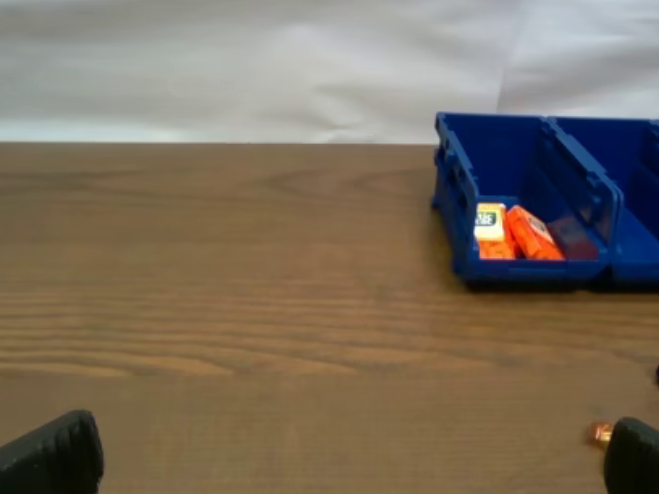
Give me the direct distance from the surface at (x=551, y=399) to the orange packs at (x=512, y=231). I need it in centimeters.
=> 14.1 cm.
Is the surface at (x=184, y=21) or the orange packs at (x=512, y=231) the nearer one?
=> The orange packs at (x=512, y=231).
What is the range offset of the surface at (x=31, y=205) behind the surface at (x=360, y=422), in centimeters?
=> 19.8 cm.
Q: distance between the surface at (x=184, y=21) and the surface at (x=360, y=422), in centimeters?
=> 44.8 cm.
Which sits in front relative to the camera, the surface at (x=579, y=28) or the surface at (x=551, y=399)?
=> The surface at (x=551, y=399).
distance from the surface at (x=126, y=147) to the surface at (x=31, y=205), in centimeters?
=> 14.0 cm.
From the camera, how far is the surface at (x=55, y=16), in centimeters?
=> 54.2 cm.
